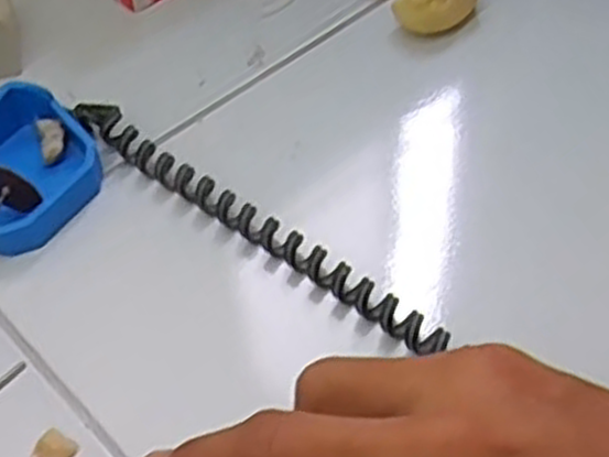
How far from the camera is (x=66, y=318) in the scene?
35.7 centimetres

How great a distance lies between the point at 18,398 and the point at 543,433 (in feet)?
0.666

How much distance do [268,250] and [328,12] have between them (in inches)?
6.66

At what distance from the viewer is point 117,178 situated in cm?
39.8

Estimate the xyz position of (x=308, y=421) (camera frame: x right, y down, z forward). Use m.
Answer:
(0.001, 0.049, 0.223)

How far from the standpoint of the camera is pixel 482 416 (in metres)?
0.212

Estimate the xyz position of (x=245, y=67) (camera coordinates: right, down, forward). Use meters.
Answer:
(-0.030, -0.082, 0.445)

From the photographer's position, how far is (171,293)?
36.1 cm

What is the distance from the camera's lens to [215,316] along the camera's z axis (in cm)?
35.2

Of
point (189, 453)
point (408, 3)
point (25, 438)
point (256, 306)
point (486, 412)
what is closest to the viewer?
point (486, 412)

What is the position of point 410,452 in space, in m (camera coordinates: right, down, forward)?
(0.025, 0.053, 0.208)

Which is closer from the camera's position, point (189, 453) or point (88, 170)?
point (189, 453)

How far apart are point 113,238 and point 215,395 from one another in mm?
88

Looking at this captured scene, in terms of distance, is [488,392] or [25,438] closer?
[488,392]

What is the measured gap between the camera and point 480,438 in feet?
0.681

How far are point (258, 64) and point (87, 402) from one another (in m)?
0.195

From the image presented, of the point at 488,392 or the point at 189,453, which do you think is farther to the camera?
the point at 189,453

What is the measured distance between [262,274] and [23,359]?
9.8 centimetres

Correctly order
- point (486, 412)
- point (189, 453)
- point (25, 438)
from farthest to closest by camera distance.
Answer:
point (25, 438), point (189, 453), point (486, 412)

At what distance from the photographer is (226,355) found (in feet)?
1.133

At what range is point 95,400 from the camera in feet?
1.100

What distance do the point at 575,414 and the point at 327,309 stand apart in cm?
14.1

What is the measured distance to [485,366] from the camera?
22.6 cm
